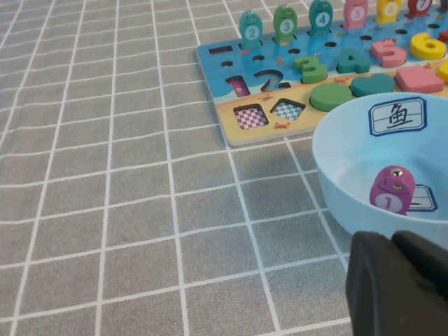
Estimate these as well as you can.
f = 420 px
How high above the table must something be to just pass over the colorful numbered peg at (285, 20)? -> 3.7 centimeters
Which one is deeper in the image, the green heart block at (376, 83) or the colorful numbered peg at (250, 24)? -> the colorful numbered peg
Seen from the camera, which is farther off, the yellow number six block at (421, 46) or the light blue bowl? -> the yellow number six block
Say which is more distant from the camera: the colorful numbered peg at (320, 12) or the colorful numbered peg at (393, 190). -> the colorful numbered peg at (320, 12)
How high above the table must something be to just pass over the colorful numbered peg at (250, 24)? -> 3.8 centimeters
